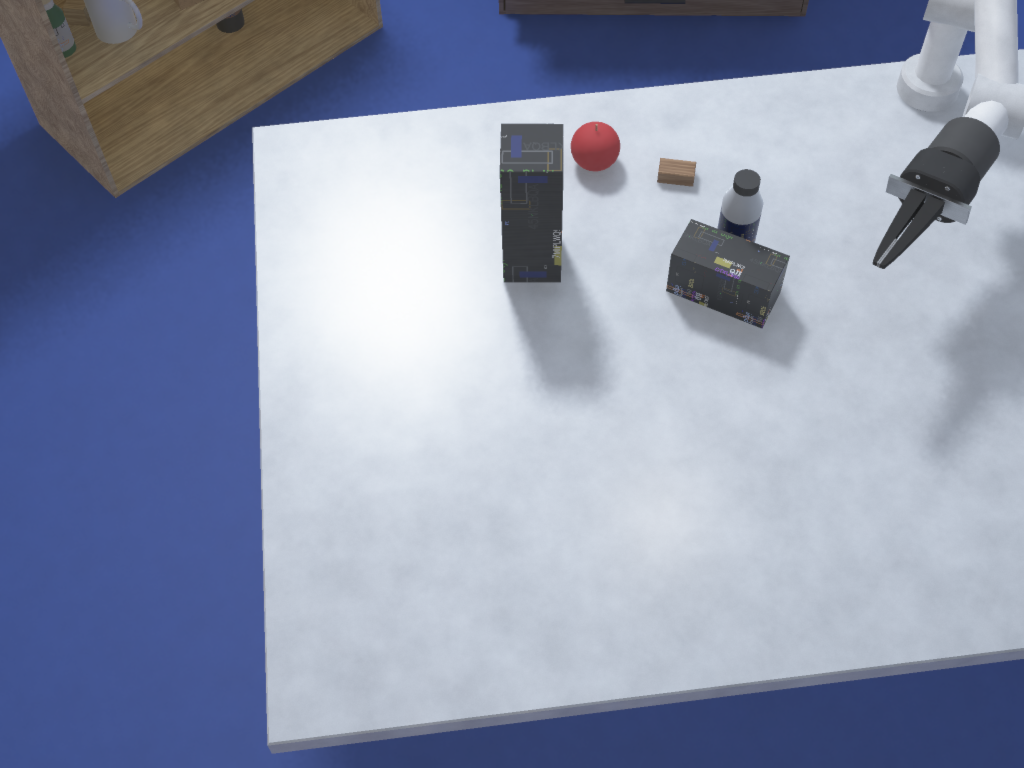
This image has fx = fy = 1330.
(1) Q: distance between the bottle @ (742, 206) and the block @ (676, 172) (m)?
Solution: 0.16 m
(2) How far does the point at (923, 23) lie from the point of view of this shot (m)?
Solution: 2.81 m
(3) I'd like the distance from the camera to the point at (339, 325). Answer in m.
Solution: 1.57 m
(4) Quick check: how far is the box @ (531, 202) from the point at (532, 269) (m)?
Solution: 0.12 m
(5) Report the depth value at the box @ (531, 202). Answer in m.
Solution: 1.47 m
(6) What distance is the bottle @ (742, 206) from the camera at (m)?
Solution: 1.52 m
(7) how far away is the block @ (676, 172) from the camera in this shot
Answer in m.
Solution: 1.66 m
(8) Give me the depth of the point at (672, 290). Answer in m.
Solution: 1.58 m
